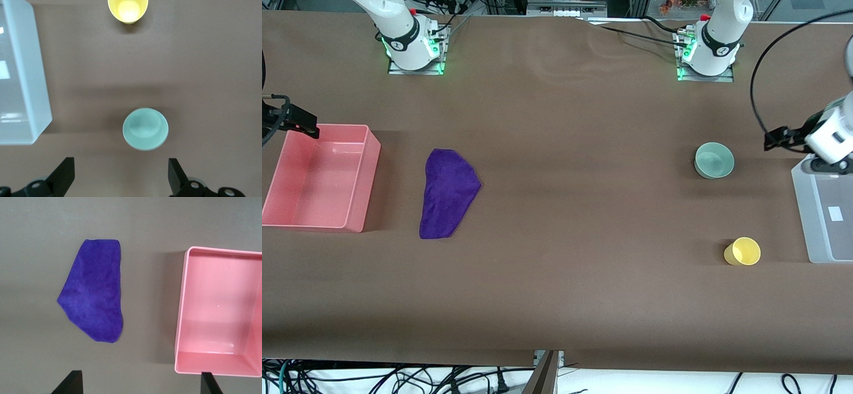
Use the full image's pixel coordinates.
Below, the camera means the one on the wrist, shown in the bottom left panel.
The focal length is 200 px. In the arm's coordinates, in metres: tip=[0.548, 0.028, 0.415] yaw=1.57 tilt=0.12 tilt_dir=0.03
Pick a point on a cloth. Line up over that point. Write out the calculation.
Cloth: pixel (93, 295)
Where the gripper would land: (151, 289)
Offset right in the image ≈ -0.161 m
Offset up in the image ≈ -0.015 m
Image right, in the arm's axes = (cos(yaw), sin(yaw)) = (cos(1.57), sin(1.57)) = (0.001, 1.000)
Image up, in the arm's axes = (-sin(yaw), cos(yaw)) = (-1.000, 0.001)
Move = offset right · image right + offset up · image up = -0.161 · (0.001, 1.000) + (-0.015) · (-1.000, 0.001) = (0.015, -0.161) m
Target = tip + move = (0.548, 0.028) + (0.015, -0.161) = (0.563, -0.133) m
Length of the move = √(0.015² + (-0.161)²) = 0.162 m
Lined up before moving (within 0.02 m)? 0.162 ≥ 0.02, so no
